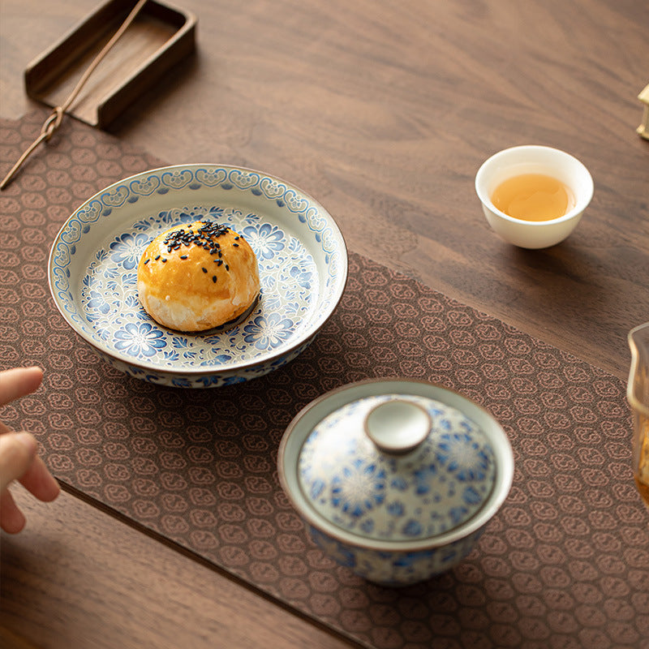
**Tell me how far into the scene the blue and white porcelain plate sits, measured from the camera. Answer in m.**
0.673 meters.

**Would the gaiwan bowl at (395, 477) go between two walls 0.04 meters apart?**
No.

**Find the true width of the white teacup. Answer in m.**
0.061 meters.

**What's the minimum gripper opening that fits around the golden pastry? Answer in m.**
0.057 meters.

